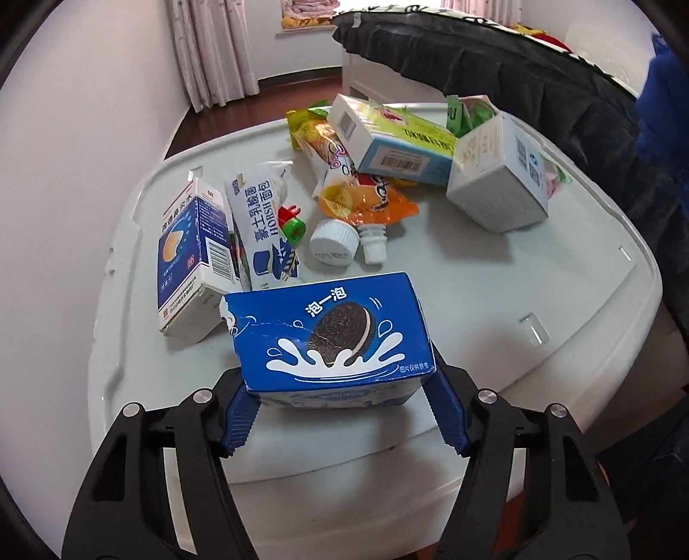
Query: the cap at column 333, row 244 how wide
Result: It measures about 2.9 centimetres.
Query: Camera-to-cap at column 333, row 244 range?
Result: Roughly 16.4 centimetres from the viewpoint.
